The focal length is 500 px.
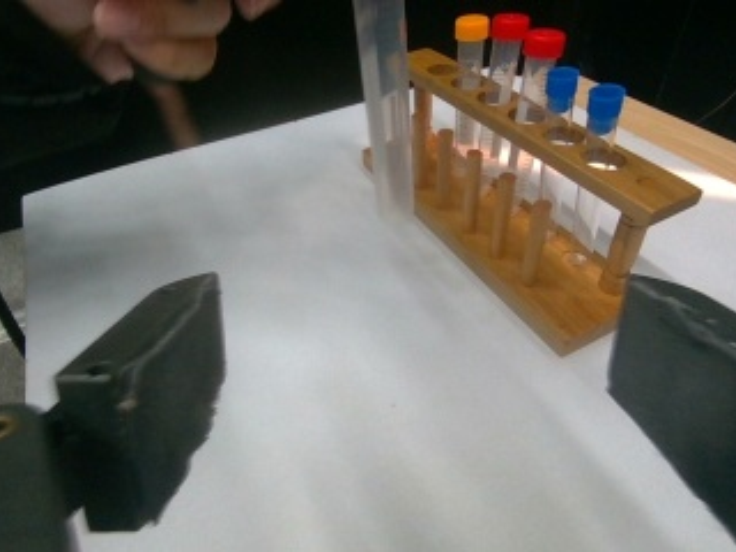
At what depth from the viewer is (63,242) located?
378 mm

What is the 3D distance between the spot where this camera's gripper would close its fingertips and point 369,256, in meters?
0.23

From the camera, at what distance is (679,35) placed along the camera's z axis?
1.26 m

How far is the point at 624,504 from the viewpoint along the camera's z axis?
21.5 cm

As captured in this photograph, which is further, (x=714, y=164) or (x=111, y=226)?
(x=714, y=164)

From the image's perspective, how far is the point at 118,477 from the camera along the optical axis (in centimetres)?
6.7

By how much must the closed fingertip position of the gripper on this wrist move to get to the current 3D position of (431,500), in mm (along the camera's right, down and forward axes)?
(19, 93, 109)

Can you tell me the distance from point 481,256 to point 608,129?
103 millimetres

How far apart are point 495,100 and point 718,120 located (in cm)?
133.9

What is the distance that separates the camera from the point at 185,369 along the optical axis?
7.9cm

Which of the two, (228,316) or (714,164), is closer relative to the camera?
(228,316)

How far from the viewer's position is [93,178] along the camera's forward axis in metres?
0.44

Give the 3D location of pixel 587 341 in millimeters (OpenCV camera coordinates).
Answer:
(121, 36, 275)

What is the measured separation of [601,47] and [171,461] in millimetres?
1616

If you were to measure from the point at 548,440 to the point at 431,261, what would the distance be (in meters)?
0.14

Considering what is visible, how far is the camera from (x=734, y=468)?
6.9cm

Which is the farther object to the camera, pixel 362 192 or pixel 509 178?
pixel 362 192

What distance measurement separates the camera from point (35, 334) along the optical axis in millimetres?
310

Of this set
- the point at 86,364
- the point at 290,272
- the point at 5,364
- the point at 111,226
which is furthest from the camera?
the point at 5,364

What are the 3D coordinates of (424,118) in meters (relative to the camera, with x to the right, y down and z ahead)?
(0.043, -0.121, 0.385)

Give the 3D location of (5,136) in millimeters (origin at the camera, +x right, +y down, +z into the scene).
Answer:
(-200, -77, 273)

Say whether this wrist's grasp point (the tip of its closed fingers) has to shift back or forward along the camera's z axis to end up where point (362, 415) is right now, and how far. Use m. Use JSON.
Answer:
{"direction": "forward", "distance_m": 0.143}

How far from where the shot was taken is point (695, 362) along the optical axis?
0.242 ft

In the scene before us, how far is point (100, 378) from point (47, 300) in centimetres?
32.5

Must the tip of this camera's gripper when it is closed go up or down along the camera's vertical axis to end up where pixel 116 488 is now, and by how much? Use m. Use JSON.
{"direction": "down", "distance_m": 0.023}

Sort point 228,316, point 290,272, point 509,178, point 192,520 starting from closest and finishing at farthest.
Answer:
point 192,520 → point 509,178 → point 228,316 → point 290,272

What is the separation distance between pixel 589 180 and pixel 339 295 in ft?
0.52
